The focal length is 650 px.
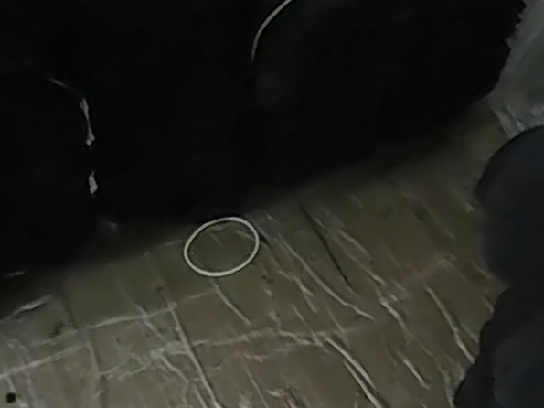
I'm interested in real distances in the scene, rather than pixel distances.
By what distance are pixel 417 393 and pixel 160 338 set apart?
16.9 centimetres

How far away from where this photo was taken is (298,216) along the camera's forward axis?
1.633 feet

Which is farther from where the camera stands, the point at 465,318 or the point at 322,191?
the point at 322,191

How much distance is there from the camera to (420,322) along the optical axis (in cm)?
43.7

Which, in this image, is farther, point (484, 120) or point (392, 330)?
point (484, 120)

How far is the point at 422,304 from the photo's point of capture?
44.6 centimetres

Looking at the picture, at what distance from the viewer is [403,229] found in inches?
19.16

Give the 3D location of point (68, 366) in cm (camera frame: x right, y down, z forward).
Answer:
(-13.4, 10.7, 42.4)

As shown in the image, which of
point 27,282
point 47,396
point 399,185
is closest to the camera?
point 47,396

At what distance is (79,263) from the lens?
18.70 inches

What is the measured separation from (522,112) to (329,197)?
18.5cm

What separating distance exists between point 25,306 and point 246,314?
0.16 m

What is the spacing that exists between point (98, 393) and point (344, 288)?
7.02 inches

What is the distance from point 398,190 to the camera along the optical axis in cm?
51.3

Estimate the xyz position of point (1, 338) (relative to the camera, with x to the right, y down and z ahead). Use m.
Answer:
(-0.184, 0.092, 0.437)

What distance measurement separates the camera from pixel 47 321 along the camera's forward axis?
1.461ft

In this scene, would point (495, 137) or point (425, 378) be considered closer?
point (425, 378)

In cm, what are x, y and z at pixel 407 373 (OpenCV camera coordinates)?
(8.5, 10.7, 41.5)

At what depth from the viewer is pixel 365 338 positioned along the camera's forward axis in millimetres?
432

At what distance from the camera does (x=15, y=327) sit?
0.44 m

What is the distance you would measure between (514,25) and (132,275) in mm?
341

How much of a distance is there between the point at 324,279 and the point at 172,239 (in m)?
0.12

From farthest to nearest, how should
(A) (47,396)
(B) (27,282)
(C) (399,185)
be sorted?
(C) (399,185)
(B) (27,282)
(A) (47,396)
